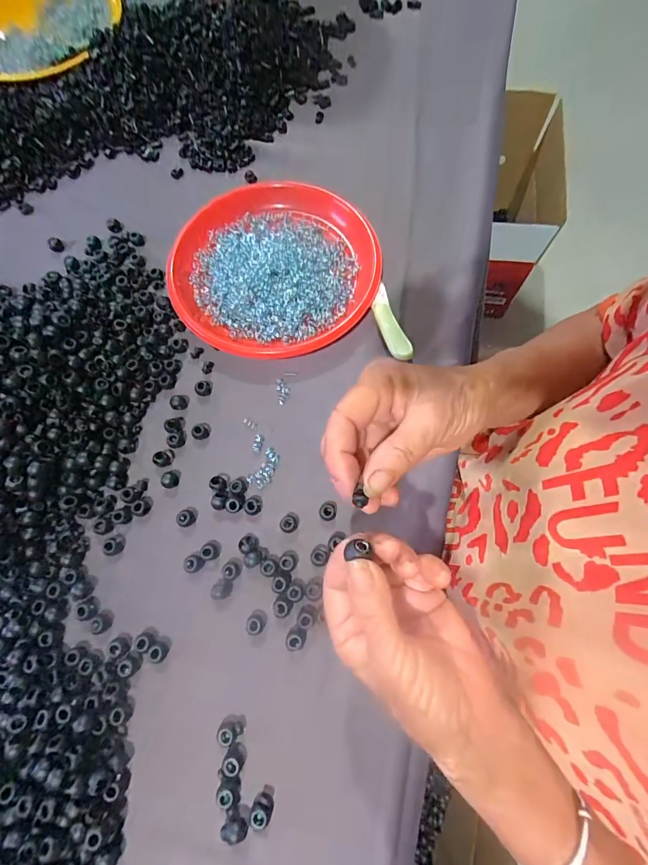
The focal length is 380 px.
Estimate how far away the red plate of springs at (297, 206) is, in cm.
42.9
